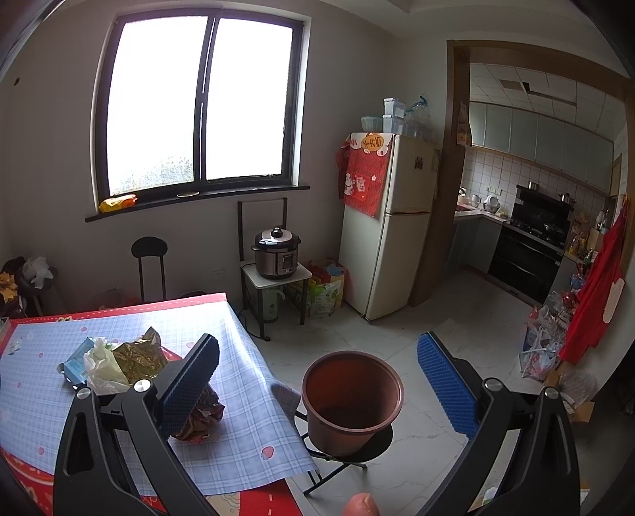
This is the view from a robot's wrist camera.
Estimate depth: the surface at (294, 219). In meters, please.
1.811
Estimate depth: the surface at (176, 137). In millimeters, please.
1228
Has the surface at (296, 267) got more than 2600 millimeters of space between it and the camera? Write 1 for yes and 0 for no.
0
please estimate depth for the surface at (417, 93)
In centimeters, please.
148.0
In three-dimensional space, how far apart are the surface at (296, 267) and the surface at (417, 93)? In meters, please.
1.683
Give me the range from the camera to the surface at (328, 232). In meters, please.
2.026
